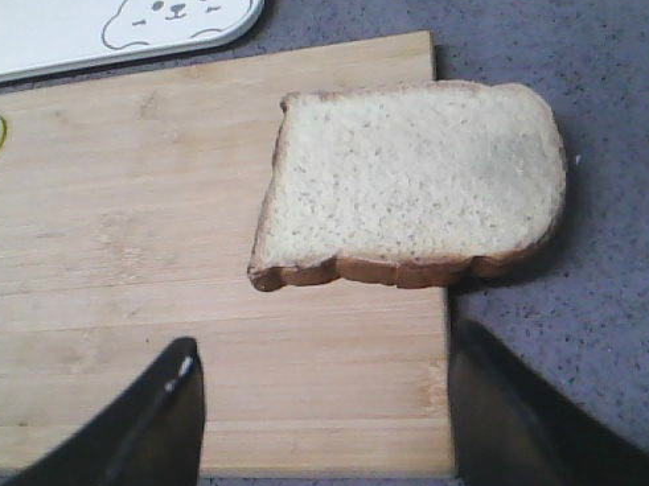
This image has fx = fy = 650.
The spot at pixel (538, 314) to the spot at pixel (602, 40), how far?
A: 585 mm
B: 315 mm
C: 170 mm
C
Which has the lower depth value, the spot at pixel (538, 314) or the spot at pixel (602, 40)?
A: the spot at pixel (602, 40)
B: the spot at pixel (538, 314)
B
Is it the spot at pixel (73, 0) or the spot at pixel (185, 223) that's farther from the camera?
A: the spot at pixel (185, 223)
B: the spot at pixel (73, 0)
B
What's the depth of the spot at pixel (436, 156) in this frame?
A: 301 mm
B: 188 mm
A
